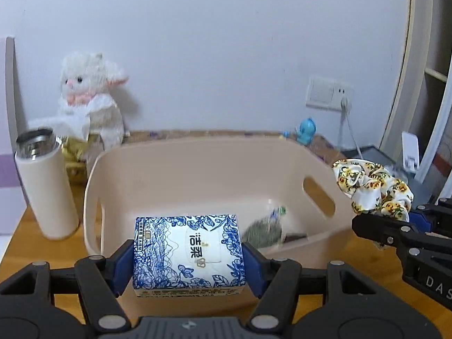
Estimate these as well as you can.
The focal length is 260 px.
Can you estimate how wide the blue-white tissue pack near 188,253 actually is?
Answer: about 5.8 centimeters
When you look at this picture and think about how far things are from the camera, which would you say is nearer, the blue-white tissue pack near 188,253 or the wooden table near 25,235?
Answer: the blue-white tissue pack
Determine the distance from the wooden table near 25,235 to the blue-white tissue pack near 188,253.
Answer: about 33.8 centimeters
